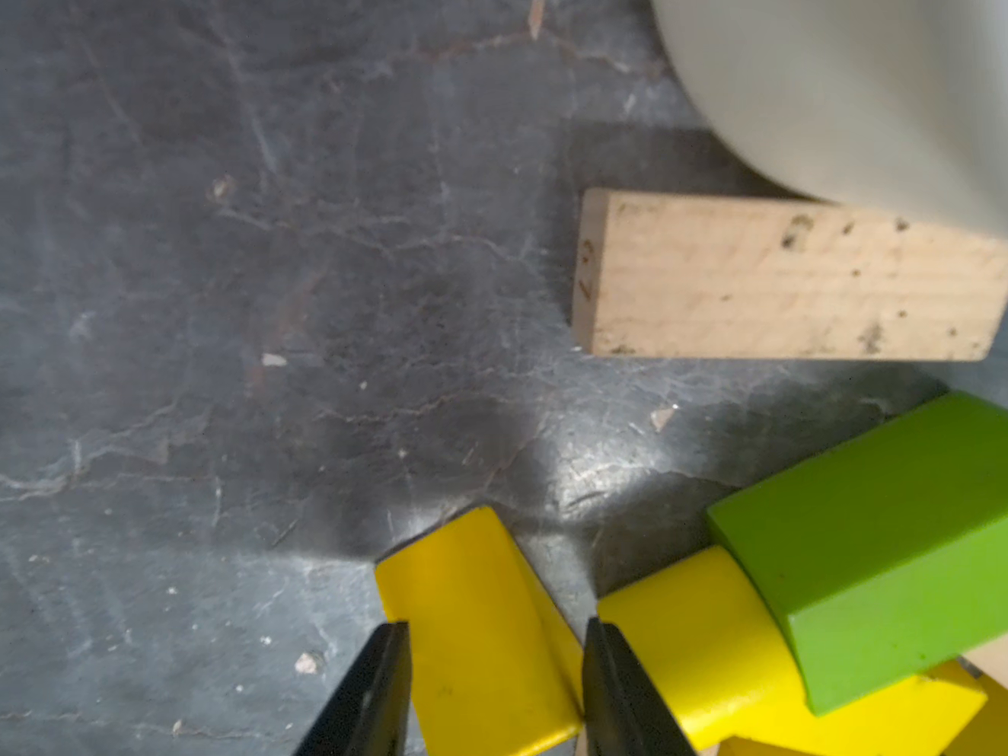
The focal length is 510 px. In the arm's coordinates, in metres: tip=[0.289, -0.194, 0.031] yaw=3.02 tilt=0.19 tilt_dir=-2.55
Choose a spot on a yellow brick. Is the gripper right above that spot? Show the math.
Yellow brick: at (466, 579)
Going straight down, the gripper lands at: (491, 654)
Error right in the picture ≈ -0.004 m
Error up in the picture ≈ 0.010 m
Picture right, in the arm's axes = (cos(yaw), sin(yaw)) = (cos(3.02), sin(3.02)) = (-0.993, 0.121)
Picture up, in the arm's axes = (-sin(yaw), cos(yaw)) = (-0.121, -0.993)
Move = error right · picture right + error up · picture up = -0.004 · (-0.993, 0.121) + 0.010 · (-0.121, -0.993) = (0.003, -0.010) m
New position = tip + move = (0.289, -0.194) + (0.003, -0.010) = (0.292, -0.204) m
Length of the move = √(0.003² + (-0.010)²) = 0.010 m
Lined up (within 0.02 m)? 0.010 < 0.02, so yes
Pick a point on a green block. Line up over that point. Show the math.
Green block: at (924, 540)
Going straight down, the gripper lands at: (491, 654)
Error right in the picture ≈ 0.074 m
Error up in the picture ≈ 0.023 m
Picture right, in the arm's axes = (cos(yaw), sin(yaw)) = (cos(3.02), sin(3.02)) = (-0.993, 0.121)
Picture up, in the arm's axes = (-sin(yaw), cos(yaw)) = (-0.121, -0.993)
Move = error right · picture right + error up · picture up = 0.074 · (-0.993, 0.121) + 0.023 · (-0.121, -0.993) = (-0.076, -0.014) m
New position = tip + move = (0.289, -0.194) + (-0.076, -0.014) = (0.213, -0.208) m
Length of the move = √((-0.076)² + (-0.014)²) = 0.077 m
Lined up before the move (within 0.02 m)? 0.077 ≥ 0.02, so no
